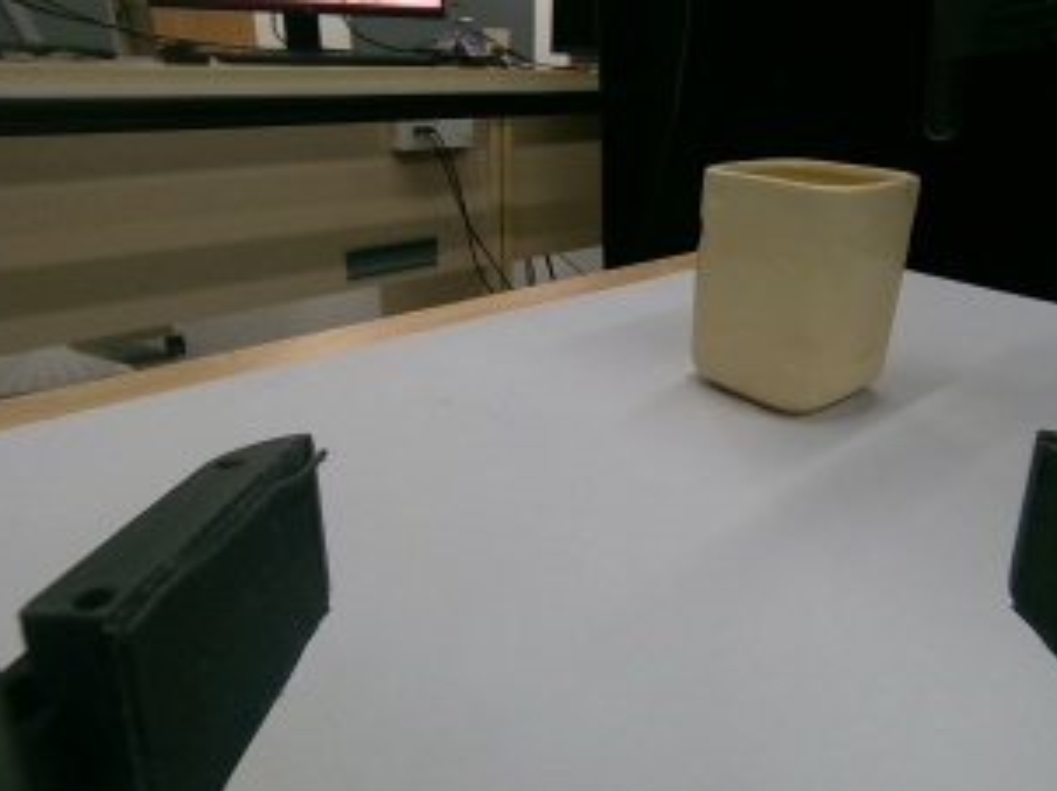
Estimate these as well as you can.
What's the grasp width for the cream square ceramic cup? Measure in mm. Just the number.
94
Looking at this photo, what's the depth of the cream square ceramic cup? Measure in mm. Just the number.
330
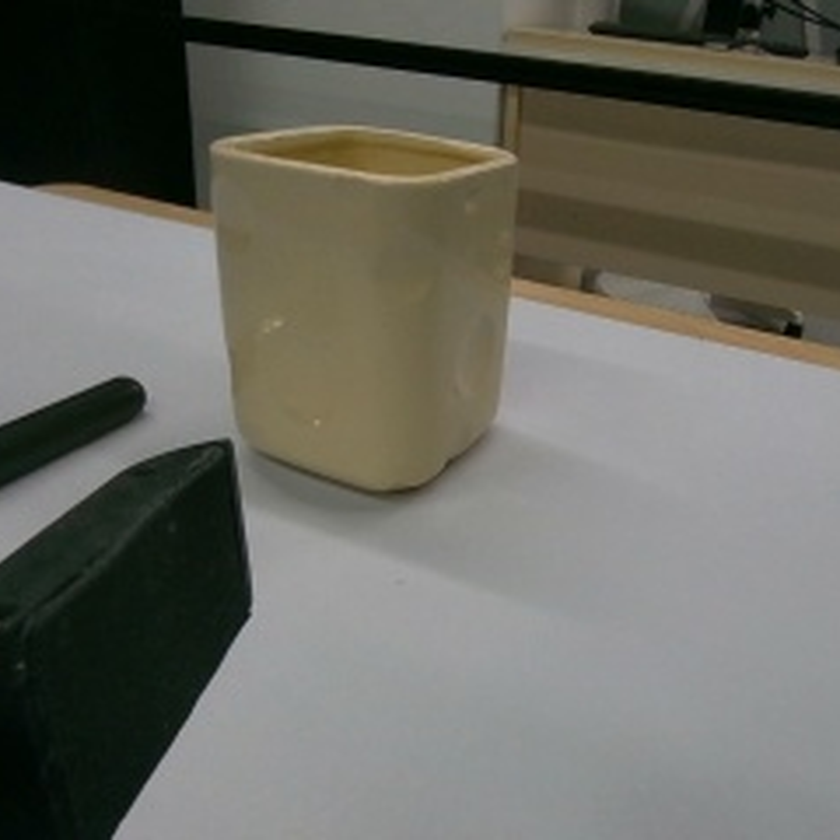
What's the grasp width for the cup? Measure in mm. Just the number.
95
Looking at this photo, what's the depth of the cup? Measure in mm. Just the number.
226
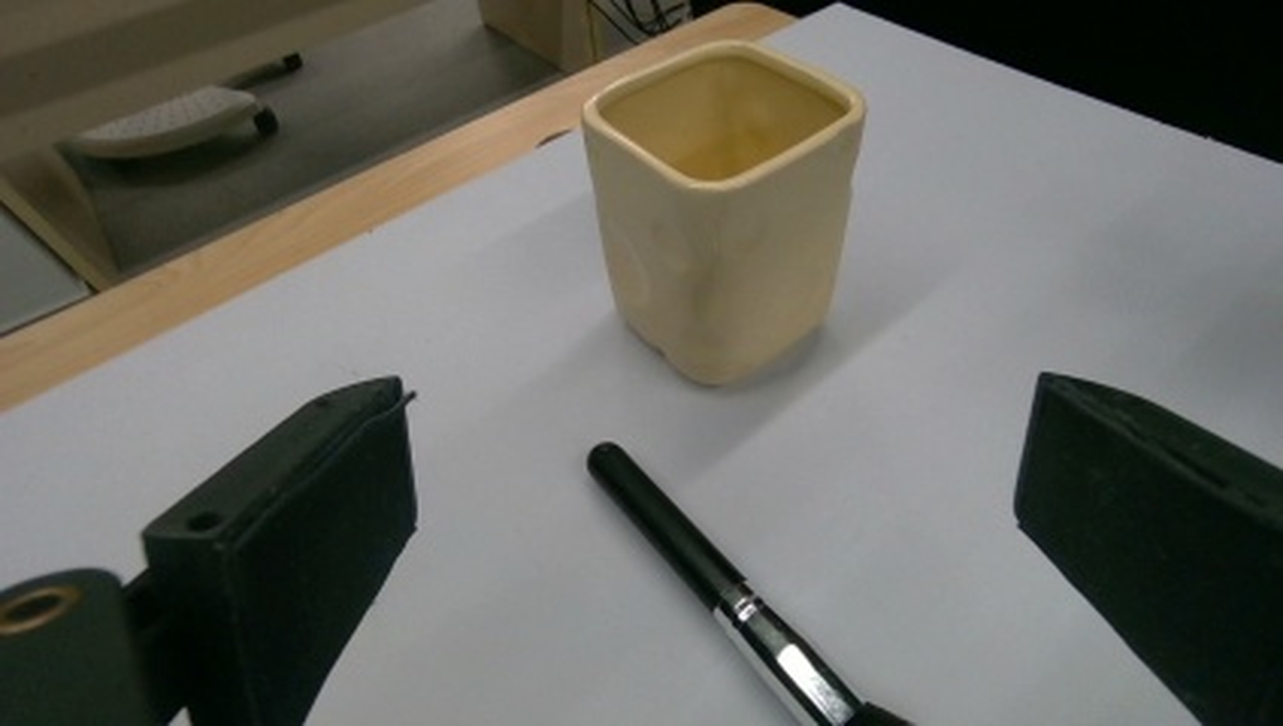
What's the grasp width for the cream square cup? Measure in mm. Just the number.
96
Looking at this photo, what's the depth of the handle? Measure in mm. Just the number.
230
